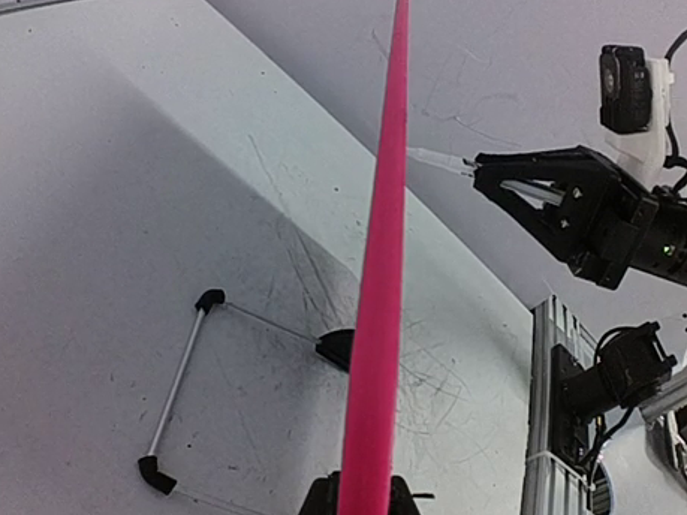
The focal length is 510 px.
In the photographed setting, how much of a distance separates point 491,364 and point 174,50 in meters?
0.52

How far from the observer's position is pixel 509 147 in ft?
2.14

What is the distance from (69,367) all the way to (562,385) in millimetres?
564

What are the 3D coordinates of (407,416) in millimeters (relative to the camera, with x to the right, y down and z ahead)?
(56, 141, 434)

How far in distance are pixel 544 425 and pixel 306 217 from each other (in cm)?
36.3

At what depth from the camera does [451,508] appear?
39.7cm

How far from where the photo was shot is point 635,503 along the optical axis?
577 mm

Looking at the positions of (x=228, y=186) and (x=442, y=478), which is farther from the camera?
(x=228, y=186)

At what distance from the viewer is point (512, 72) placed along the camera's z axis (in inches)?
23.80

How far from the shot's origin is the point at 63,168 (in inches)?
13.61

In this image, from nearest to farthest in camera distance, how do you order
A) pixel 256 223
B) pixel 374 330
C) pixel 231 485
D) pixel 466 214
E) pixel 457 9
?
pixel 374 330 → pixel 231 485 → pixel 256 223 → pixel 457 9 → pixel 466 214

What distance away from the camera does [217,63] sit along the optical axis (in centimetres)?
56.9

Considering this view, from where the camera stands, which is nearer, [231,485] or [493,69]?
[231,485]

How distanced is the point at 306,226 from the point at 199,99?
0.18 meters

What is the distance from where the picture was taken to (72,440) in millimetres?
248

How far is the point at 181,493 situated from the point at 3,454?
10.6cm

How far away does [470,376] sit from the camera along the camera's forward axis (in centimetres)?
52.8

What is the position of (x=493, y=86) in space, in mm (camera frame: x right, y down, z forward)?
(195, -223, 621)

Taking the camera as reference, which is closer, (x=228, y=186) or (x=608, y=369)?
(x=228, y=186)

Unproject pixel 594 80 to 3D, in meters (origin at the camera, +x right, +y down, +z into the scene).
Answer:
(0.322, -0.226, 0.571)

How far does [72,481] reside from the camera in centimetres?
23.4

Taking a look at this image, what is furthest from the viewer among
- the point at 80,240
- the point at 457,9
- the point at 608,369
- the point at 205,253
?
the point at 457,9

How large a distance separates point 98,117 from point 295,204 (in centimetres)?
21.0
